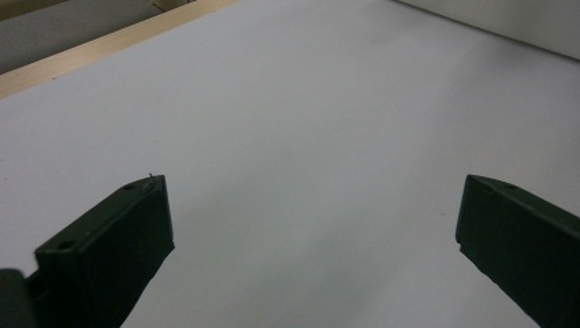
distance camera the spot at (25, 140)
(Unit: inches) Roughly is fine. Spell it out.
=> ten inches
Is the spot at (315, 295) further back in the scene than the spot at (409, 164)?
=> nope
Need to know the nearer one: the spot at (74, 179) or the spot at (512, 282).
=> the spot at (512, 282)
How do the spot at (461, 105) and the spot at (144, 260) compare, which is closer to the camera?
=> the spot at (144, 260)
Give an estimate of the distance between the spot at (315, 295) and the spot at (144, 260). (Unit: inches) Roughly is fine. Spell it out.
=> five inches
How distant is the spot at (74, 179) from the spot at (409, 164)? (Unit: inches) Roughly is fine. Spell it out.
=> ten inches
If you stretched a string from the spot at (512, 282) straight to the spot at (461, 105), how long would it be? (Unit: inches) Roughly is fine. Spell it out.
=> nine inches
